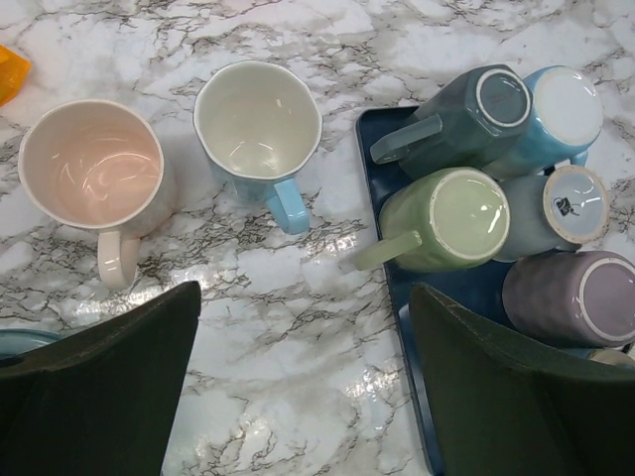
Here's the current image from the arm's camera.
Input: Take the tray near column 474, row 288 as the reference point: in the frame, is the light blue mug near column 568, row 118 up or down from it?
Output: up
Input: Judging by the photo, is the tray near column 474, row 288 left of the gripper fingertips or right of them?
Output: right
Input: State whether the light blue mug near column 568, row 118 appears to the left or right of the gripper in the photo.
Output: right
